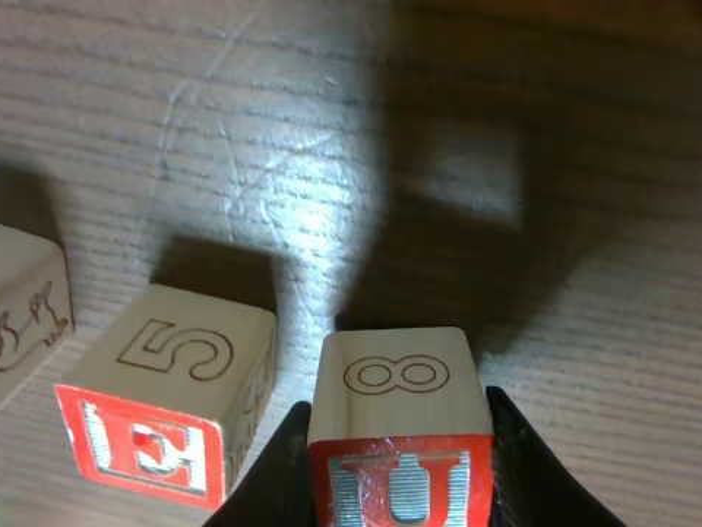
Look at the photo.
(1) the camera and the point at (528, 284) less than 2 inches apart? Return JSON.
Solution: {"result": false}
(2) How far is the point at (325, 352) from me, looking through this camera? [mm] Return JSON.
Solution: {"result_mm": 96}
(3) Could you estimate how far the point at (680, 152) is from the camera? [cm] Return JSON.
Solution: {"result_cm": 7.2}
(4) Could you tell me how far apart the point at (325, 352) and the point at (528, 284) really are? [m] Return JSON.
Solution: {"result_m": 0.042}
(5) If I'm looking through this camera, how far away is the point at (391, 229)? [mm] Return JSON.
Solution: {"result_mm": 89}
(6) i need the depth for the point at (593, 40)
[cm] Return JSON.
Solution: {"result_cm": 6.6}
